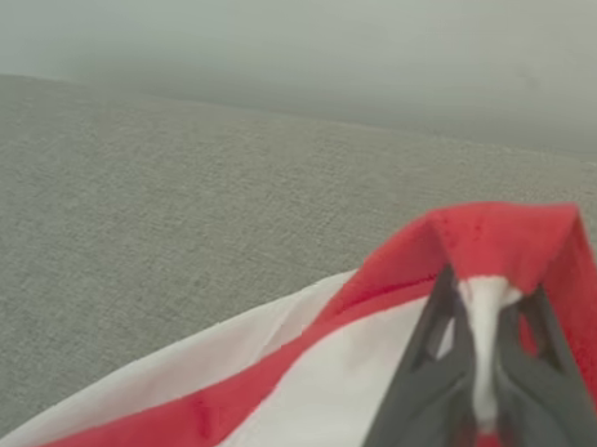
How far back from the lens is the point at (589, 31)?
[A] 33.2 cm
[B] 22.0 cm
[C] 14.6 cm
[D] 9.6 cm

A

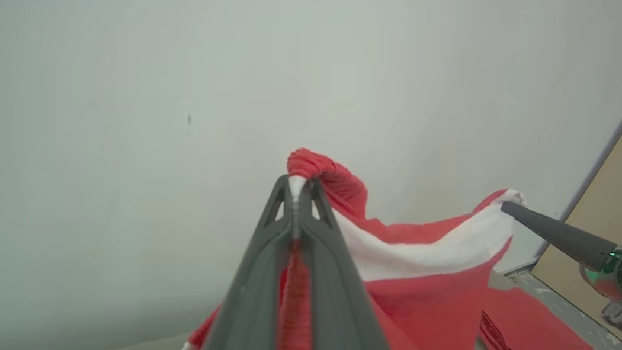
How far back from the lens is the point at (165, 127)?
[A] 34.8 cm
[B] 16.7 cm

A

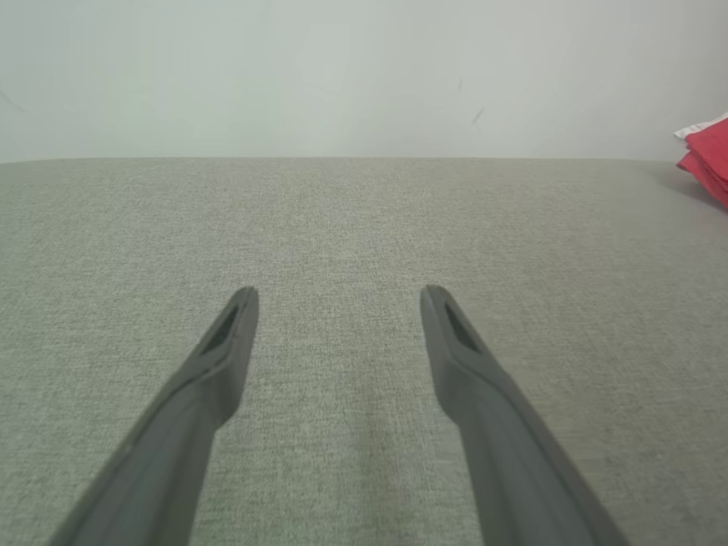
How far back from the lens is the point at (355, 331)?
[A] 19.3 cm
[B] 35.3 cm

A

